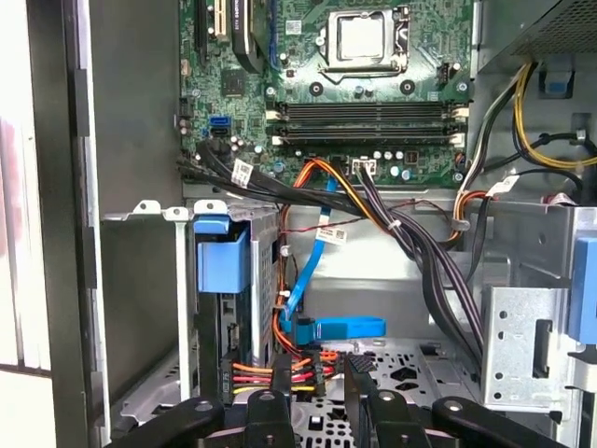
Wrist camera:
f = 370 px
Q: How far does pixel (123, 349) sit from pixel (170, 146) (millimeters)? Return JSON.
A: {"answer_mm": 164}
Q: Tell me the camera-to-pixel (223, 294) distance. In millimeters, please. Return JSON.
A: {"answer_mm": 199}
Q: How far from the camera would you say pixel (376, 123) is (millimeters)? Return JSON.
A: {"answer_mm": 307}
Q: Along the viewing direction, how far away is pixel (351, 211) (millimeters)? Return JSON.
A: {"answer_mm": 270}
